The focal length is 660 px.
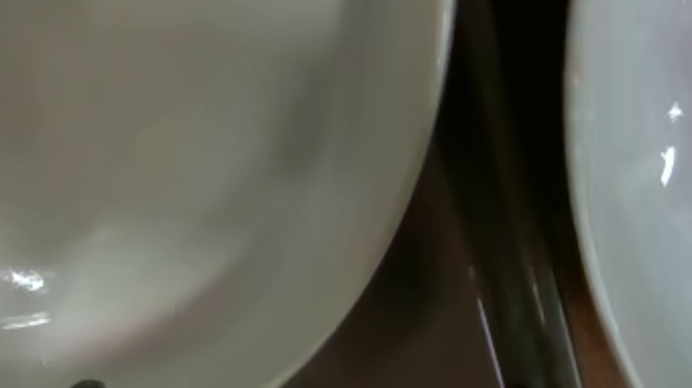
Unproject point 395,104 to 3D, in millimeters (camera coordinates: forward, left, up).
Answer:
(91, -7, 12)

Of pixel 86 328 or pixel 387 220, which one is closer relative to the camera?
pixel 387 220

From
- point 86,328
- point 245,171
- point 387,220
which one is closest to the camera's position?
point 387,220

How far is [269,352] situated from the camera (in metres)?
0.108

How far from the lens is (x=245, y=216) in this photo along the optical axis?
11.5 centimetres

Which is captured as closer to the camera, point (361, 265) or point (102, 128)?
point (361, 265)

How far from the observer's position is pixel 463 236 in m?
0.115

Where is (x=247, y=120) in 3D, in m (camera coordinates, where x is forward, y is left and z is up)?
(0.109, 0.017, 0.012)

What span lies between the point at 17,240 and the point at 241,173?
5.3cm

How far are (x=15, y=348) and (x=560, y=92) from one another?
4.69 inches

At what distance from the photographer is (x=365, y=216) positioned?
97 mm

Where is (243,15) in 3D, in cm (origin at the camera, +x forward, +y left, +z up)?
(10.3, 1.6, 2.9)

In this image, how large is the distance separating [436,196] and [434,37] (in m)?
0.037

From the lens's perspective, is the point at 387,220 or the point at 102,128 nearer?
the point at 387,220

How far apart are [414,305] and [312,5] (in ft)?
0.185

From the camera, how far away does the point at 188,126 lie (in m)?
0.113

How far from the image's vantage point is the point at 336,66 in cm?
10.0

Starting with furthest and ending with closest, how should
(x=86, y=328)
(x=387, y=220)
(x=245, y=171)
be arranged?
(x=86, y=328) > (x=245, y=171) > (x=387, y=220)

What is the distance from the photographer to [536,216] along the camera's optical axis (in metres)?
0.110

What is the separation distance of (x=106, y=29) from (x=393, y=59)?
5.2cm

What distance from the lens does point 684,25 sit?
0.087m

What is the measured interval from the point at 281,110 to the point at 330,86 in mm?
10

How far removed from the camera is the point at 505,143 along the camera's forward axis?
0.107 m
